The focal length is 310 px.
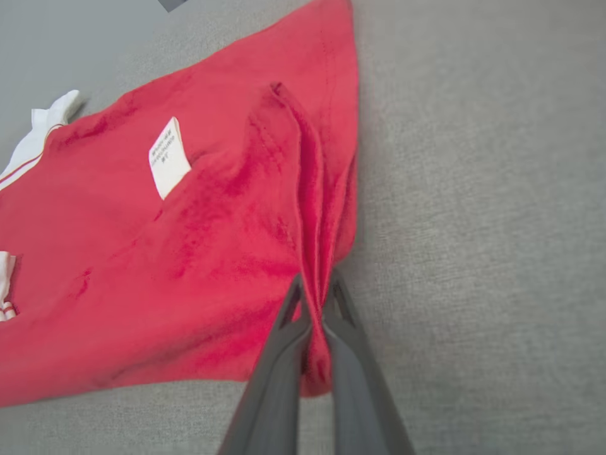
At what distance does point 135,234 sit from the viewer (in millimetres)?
187

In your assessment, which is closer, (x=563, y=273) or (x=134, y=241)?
(x=563, y=273)

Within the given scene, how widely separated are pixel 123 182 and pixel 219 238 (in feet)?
0.337

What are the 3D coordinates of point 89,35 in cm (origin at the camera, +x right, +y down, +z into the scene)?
(-42.4, -37.9, 63.8)

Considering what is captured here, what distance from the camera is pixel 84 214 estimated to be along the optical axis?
218 millimetres

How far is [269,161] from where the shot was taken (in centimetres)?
15.0

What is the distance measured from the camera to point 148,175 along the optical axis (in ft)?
0.665

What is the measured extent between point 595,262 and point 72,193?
302 mm

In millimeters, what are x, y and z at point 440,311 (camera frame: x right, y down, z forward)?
(50, 30, 109)

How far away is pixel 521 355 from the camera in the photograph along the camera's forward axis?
0.313 feet

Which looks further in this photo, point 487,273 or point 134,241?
point 134,241

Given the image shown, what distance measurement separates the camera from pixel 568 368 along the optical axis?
8.9 cm

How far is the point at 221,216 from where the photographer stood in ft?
0.511

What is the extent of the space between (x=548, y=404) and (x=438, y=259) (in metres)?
0.057

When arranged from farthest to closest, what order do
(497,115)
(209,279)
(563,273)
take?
1. (209,279)
2. (497,115)
3. (563,273)

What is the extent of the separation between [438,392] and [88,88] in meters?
0.427

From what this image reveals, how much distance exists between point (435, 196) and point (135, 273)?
0.157 metres

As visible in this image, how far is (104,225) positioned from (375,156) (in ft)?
0.575

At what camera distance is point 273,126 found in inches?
5.94

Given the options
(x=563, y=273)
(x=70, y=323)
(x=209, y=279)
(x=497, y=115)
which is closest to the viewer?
(x=563, y=273)

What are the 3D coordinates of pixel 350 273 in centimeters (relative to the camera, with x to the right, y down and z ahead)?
(1.9, 1.9, 12.7)

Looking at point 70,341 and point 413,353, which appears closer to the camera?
point 413,353

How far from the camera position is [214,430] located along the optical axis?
0.432 ft
